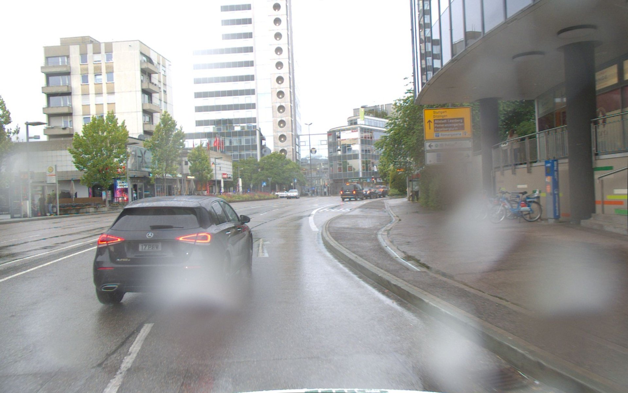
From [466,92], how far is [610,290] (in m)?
16.6

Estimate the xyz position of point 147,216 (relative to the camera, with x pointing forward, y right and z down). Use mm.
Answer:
(6422, -2094, 270)

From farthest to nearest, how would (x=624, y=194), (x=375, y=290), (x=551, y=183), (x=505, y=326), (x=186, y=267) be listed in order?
1. (x=551, y=183)
2. (x=624, y=194)
3. (x=375, y=290)
4. (x=186, y=267)
5. (x=505, y=326)

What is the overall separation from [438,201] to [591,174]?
16.7 meters

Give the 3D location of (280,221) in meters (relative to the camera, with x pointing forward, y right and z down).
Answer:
(25.40, -1.87, 1.30)

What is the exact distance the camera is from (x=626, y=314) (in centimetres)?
569

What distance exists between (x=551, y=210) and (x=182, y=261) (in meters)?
13.4

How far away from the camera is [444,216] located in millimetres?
23048

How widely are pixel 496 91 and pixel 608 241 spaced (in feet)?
41.9

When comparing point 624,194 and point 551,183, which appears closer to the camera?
point 624,194

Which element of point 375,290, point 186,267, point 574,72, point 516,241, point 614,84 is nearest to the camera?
point 186,267

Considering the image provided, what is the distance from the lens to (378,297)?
7.56 meters

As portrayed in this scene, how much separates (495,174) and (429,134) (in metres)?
4.99

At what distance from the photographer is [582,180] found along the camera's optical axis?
15.2 meters

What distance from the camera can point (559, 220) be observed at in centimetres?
1620

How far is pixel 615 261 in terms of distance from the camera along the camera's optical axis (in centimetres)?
859

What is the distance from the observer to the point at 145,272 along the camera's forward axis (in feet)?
20.9

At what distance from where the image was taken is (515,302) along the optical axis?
21.1 feet

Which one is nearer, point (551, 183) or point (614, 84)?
point (551, 183)

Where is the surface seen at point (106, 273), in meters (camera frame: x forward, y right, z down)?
(6.40, -2.58, 0.92)

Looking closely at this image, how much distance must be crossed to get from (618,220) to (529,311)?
8854 mm

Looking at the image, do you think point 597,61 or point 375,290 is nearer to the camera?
point 375,290

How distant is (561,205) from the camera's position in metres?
17.0
